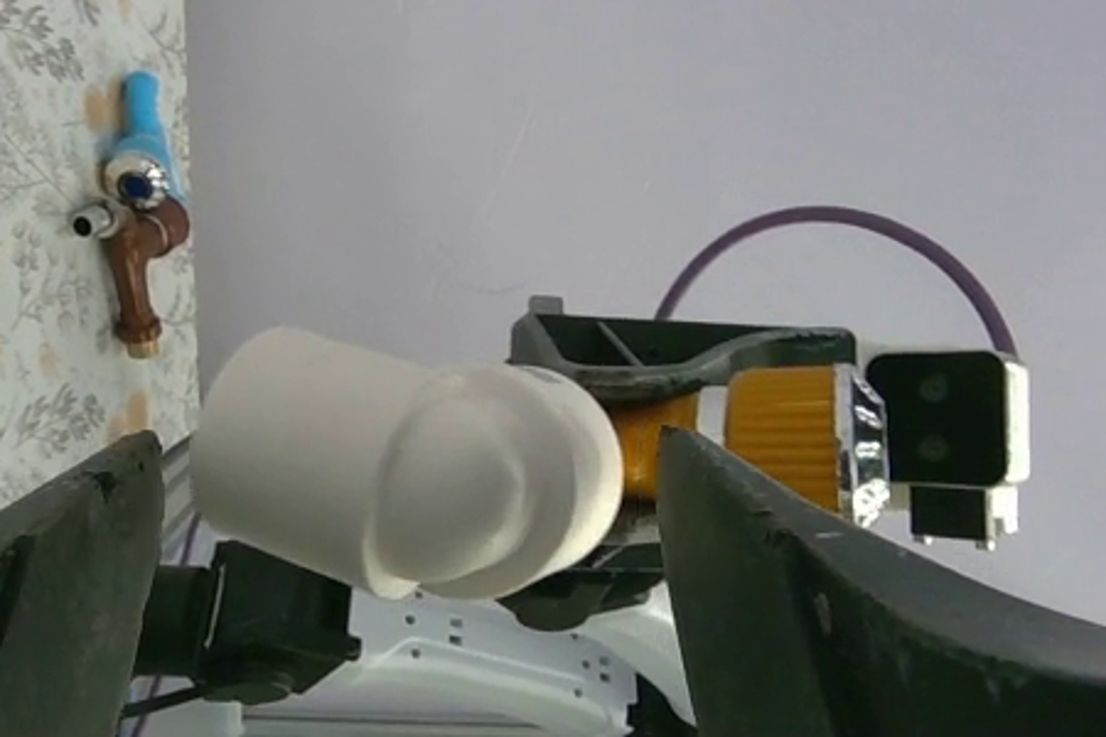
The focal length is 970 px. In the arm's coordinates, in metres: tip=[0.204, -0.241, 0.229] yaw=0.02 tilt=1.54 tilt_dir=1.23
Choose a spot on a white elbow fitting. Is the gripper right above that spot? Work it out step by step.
White elbow fitting: pixel (419, 467)
Spot straight below the gripper: (407, 461)
Gap right in the image ≈ -0.017 m
Gap up in the image ≈ -0.005 m
Image right, in the arm's axes = (cos(yaw), sin(yaw)) = (cos(0.02), sin(0.02)) = (1.000, 0.020)
Image up, in the arm's axes = (-sin(yaw), cos(yaw)) = (-0.020, 1.000)
Move = gap right · image right + gap up · image up = -0.017 · (1.000, 0.020) + (-0.005) · (-0.020, 1.000) = (-0.017, -0.005) m
New position = tip + move = (0.204, -0.241) + (-0.017, -0.005) = (0.187, -0.246) m
Distance to move = √((-0.017)² + (-0.005)²) = 0.018 m
Lined up (within 0.02 m)? 0.018 < 0.02, so yes
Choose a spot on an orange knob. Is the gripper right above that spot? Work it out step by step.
Orange knob: pixel (787, 438)
Spot straight below the gripper: (407, 461)
Gap right in the image ≈ 0.052 m
Gap up in the image ≈ 0.014 m
Image right, in the arm's axes = (cos(yaw), sin(yaw)) = (cos(0.02), sin(0.02)) = (1.000, 0.020)
Image up, in the arm's axes = (-sin(yaw), cos(yaw)) = (-0.020, 1.000)
Move = gap right · image right + gap up · image up = 0.052 · (1.000, 0.020) + 0.014 · (-0.020, 1.000) = (0.052, 0.015) m
New position = tip + move = (0.204, -0.241) + (0.052, 0.015) = (0.256, -0.226) m
Distance to move = √(0.052² + 0.015²) = 0.054 m
Lined up (within 0.02 m)? 0.054 ≥ 0.02, so no
